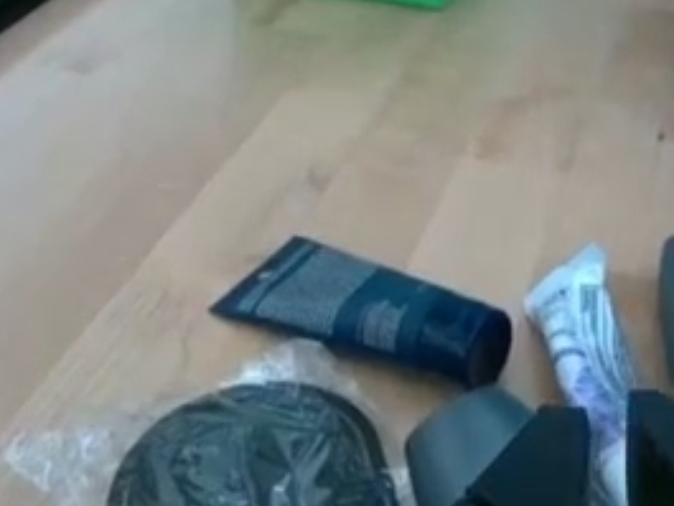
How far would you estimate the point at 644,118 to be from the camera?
1.179ft

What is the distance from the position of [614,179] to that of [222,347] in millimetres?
169

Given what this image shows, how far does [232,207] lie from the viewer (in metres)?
0.342

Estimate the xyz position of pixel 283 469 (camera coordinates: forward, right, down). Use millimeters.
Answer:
(227, -13, 58)

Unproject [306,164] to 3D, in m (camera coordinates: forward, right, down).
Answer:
(0.357, -0.011, -0.037)

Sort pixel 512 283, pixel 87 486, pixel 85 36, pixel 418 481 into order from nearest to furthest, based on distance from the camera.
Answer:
pixel 418 481
pixel 87 486
pixel 512 283
pixel 85 36

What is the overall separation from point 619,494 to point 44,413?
0.581ft

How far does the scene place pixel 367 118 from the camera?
0.378 m

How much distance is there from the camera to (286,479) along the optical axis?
225 millimetres

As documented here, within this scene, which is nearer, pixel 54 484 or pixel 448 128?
pixel 54 484

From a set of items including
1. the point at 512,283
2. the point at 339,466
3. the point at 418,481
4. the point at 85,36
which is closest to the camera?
the point at 418,481

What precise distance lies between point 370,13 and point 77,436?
0.279m

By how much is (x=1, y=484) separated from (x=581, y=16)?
1.126 feet

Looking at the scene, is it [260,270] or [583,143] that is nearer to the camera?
[260,270]

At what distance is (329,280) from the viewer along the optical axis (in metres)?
0.285

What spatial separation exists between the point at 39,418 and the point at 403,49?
24.3cm

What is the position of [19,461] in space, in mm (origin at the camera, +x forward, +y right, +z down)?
(263, -90, 61)

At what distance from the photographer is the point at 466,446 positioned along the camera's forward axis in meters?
0.198

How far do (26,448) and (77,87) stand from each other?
207 millimetres

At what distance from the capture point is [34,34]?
45.8 cm

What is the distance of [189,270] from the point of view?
31.7cm

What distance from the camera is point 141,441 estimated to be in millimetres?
246

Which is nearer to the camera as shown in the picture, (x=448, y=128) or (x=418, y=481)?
(x=418, y=481)
